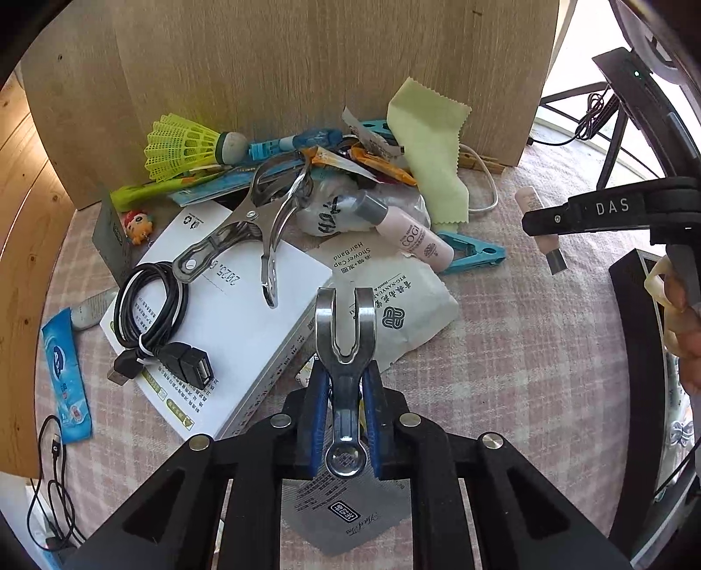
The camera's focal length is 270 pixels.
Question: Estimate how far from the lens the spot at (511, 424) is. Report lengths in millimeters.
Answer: I'd say 140 millimeters.

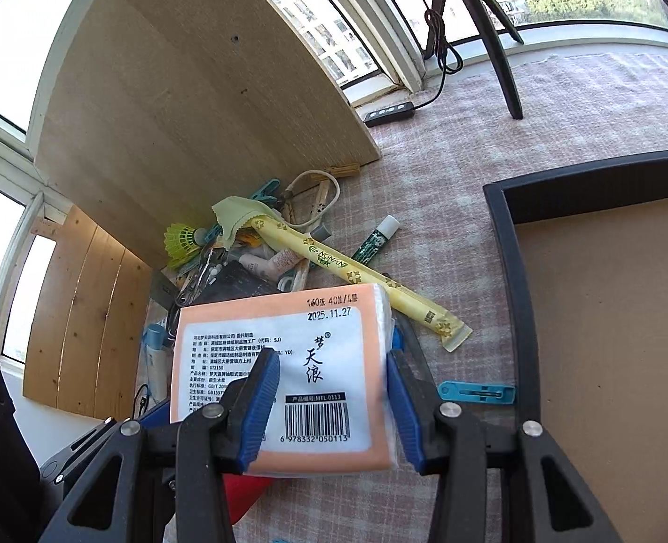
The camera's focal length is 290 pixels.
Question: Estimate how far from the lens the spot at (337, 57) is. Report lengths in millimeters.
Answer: I'd say 332 millimeters.

